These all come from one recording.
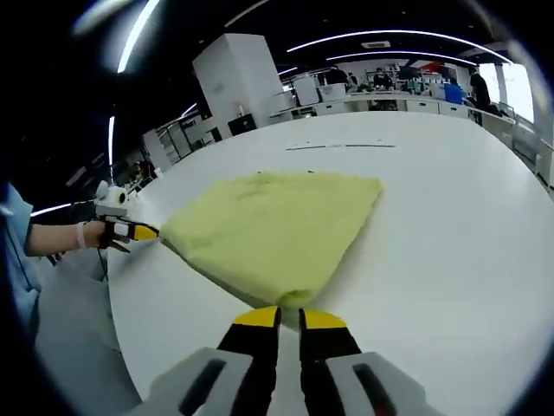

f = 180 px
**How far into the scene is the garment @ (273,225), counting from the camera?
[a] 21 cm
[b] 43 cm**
[a] 21 cm

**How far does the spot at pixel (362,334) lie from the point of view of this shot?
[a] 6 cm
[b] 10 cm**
[b] 10 cm

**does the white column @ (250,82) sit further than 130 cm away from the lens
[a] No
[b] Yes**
[b] Yes

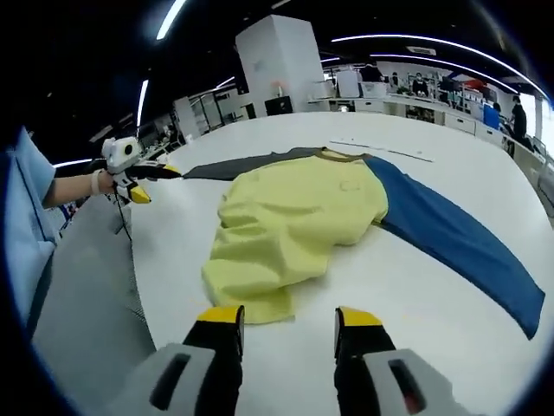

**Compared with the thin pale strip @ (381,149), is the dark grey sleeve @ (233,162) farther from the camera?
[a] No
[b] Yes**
[b] Yes

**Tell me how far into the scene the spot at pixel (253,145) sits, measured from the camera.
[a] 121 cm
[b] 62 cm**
[b] 62 cm

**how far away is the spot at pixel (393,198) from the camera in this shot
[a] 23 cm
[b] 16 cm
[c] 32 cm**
[a] 23 cm

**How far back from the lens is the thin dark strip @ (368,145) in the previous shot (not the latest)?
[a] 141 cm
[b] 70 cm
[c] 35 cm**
[c] 35 cm

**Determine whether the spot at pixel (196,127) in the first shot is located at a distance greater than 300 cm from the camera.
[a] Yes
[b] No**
[a] Yes

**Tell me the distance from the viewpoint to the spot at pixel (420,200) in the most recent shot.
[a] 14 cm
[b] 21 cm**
[b] 21 cm

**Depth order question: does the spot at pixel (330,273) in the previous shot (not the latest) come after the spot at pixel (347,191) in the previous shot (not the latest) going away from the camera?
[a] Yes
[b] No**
[b] No

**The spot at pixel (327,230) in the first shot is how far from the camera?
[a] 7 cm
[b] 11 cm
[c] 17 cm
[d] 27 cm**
[c] 17 cm

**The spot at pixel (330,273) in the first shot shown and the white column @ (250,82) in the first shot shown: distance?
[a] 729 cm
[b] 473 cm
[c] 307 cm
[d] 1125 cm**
[c] 307 cm

